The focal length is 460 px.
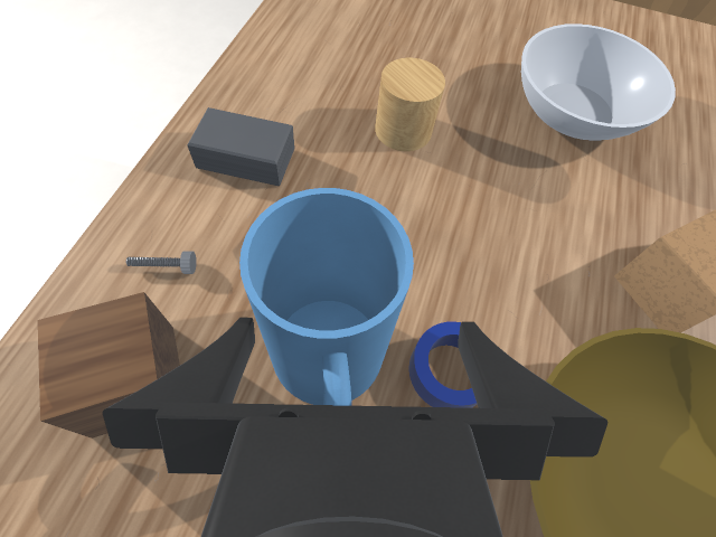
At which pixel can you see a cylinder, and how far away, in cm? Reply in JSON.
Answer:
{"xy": [408, 103], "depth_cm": 31.1}

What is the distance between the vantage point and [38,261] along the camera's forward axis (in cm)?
100.7

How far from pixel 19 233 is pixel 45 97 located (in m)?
0.441

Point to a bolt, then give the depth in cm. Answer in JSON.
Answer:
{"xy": [182, 263], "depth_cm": 28.0}

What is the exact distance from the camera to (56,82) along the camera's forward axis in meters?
1.271

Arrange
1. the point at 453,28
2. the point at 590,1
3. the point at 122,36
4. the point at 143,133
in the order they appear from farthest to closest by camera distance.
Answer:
the point at 122,36, the point at 143,133, the point at 590,1, the point at 453,28

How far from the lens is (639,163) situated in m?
0.360

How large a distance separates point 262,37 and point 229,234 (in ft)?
0.682

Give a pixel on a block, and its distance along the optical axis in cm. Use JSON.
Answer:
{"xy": [242, 147], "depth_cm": 31.0}

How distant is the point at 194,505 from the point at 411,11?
0.440m

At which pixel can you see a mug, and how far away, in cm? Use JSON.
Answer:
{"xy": [327, 286], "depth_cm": 26.7}

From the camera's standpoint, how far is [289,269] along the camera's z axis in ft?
0.758

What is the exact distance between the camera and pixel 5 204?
3.519ft

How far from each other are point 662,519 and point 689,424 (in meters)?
0.056

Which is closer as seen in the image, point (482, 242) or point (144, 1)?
point (482, 242)

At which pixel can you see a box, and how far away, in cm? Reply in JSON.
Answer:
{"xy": [676, 276], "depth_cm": 26.5}

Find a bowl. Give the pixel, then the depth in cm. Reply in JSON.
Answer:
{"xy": [640, 442], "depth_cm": 25.4}

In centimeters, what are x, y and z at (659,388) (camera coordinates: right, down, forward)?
(17.3, 6.9, 26.3)

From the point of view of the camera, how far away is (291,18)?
42.2 centimetres

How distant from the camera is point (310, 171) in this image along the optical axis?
337 mm

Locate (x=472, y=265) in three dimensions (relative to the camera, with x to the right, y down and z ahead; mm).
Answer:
(77, -2, 306)

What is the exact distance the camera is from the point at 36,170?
1124 millimetres

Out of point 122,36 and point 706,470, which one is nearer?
point 706,470
